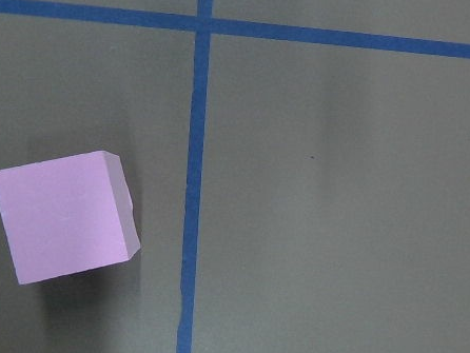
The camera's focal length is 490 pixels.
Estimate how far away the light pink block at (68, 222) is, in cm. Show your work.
True size ≈ 6.3 cm
Endpoints: (54, 159), (80, 272)
Apparent size = √((80 - 54)² + (272 - 159)²) = 116 px
Distance = focal length · true size / apparent size = 490 · 6.3 / 116 = 26.6 cm
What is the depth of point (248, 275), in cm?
34.3
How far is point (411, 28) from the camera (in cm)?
34.8
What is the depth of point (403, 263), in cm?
35.6
